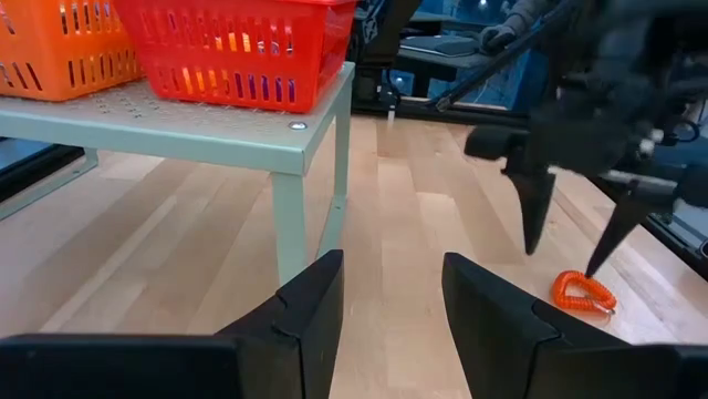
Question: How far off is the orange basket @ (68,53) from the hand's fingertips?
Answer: 7.6in.

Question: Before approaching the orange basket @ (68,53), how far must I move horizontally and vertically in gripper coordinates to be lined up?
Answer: Left: 6.1in / up: 2.6in.

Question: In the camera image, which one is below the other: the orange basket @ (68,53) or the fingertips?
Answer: The fingertips.

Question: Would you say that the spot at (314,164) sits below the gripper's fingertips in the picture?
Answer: No.

